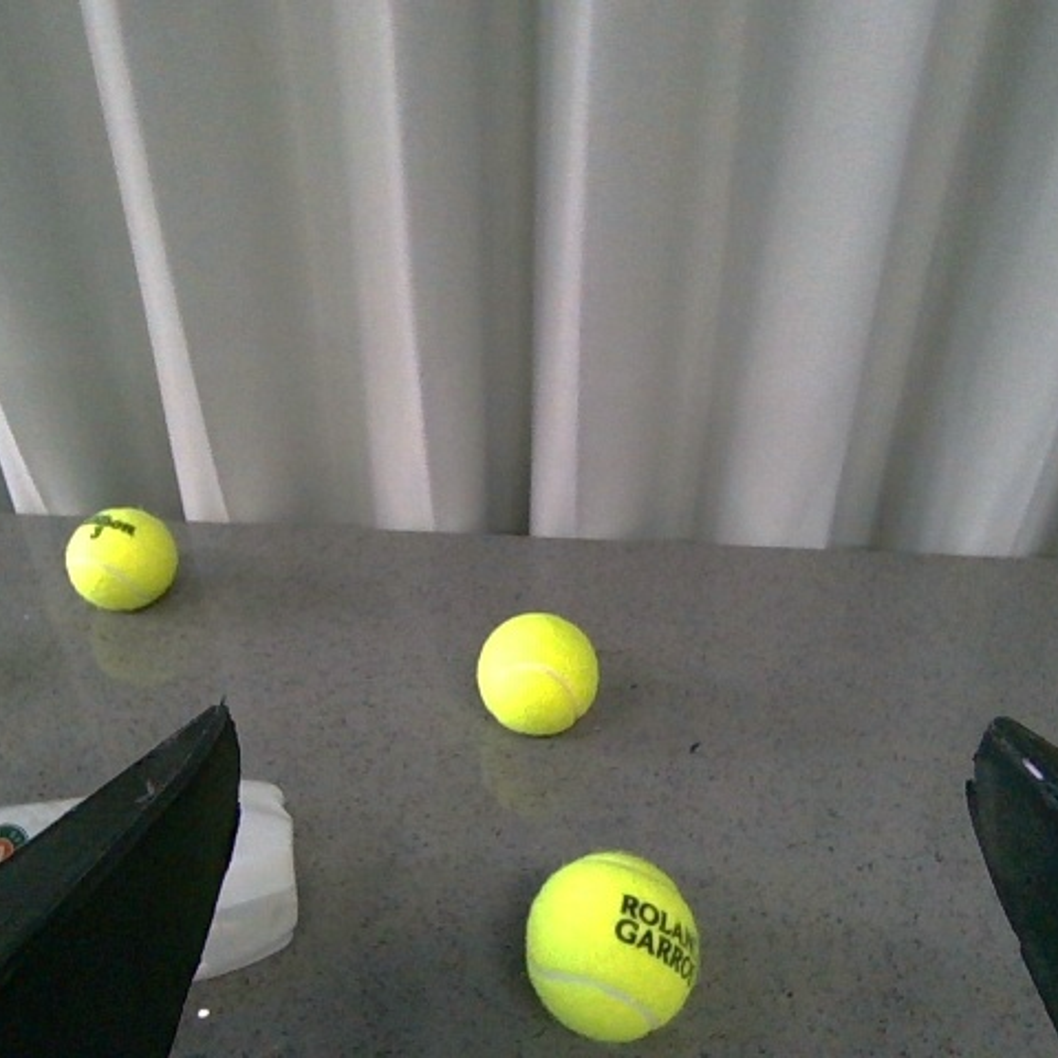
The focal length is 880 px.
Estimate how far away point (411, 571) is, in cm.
66.6
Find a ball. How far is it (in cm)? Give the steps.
Location: (613, 935)
Opposite edges: (533, 986), (689, 908)
Apparent size = √((689 − 533)² + (986 − 908)²) = 174 px
True size ≈ 6.5 cm
Depth = focal length × true size ÷ apparent size = 880 × 6.5 ÷ 174 = 32.9 cm
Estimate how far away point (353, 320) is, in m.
0.644
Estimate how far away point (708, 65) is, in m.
0.544
